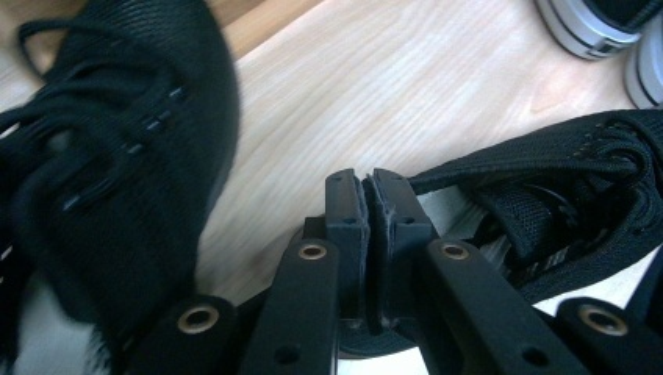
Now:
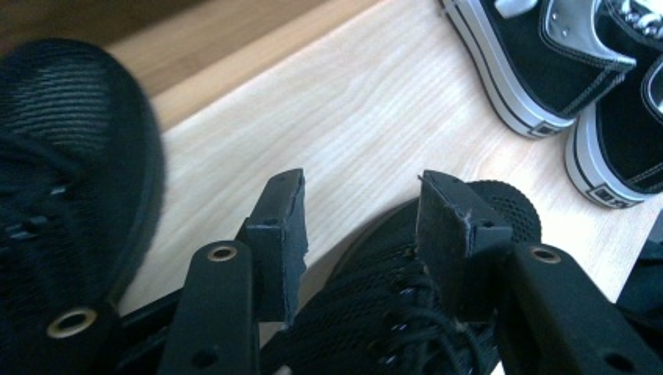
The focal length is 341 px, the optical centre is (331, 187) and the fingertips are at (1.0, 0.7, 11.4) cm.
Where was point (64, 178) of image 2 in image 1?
[179, 81]
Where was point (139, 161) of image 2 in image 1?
[225, 81]
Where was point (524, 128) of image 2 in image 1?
[583, 49]
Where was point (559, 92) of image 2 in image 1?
[623, 4]
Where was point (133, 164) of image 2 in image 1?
[223, 82]
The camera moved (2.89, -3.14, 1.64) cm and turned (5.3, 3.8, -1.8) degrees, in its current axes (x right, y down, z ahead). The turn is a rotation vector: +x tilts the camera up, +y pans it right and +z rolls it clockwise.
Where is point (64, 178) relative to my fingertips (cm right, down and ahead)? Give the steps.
Match in image 1: (179, 81)
Lens distortion: small
With the camera's turn undone = (179, 81) rotated by (-5.3, -3.8, 1.8) degrees = (158, 107)
Disparity in x = 158 - 64 = 94 px
Pixels from centre = 158 - 331 = -173 px
Depth = (focal length × move right - pixels from centre × move ahead) / disparity = (341 × 2.89 - (-173) × 1.64) / 94 = (985.49 - (-283.72)) / 94 = 1269.21 / 94 = 13.5 cm
Right of the camera = (x - centre x) × depth / focal length = (64 - 331) × 13.5 / 341 = -10.6 cm
Down from the camera = (y - centre y) × depth / focal length = (178 - 187) × 13.5 / 341 = -0.4 cm
Offset = (right, down, depth) - fingertips = (-10.6, -0.4, 13.5) - (1.0, 0.7, 11.4) = (-11.6, -1.1, 2.1) cm
Is that point where the fingertips would close? no
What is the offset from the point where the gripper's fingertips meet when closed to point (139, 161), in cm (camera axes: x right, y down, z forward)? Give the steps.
Match in image 1: (225, 81)
Lens distortion: small
With the camera's turn undone = (225, 81) rotated by (-5.3, -3.8, 1.8) degrees = (206, 109)
Disparity in x = 206 - 139 = 67 px
Pixels from centre = 206 - 331 = -125 px
Depth = (focal length × move right - pixels from centre × move ahead) / disparity = (341 × 2.89 - (-125) × 1.64) / 67 = (985.49 - (-205)) / 67 = 1190.49 / 67 = 17.8 cm
Right of the camera = (x - centre x) × depth / focal length = (139 - 331) × 17.8 / 341 = -10.0 cm
Down from the camera = (y - centre y) × depth / focal length = (161 - 187) × 17.8 / 341 = -1.4 cm
Offset = (right, down, depth) - fingertips = (-10.0, -1.4, 17.8) - (1.0, 0.7, 11.4) = (-11.0, -2.1, 6.4) cm
Is that point where the fingertips would close? no
